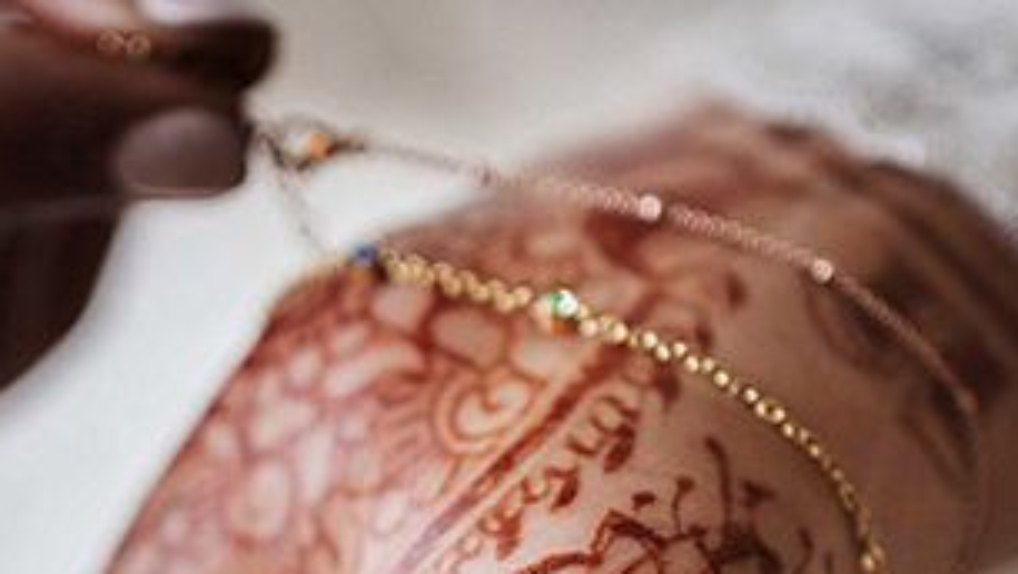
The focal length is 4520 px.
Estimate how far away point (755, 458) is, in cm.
35.0
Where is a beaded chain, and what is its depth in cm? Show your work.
Location: (639, 338)
Opposite edges: (265, 125), (979, 492)
Apparent size = √((979 - 265)² + (492 - 125)²) = 803 px
Actual size ≈ 6.6 cm
Distance = focal length · actual size / apparent size = 4520 · 6.6 / 803 = 37.2 cm
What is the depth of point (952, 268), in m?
0.38
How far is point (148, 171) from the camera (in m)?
0.39
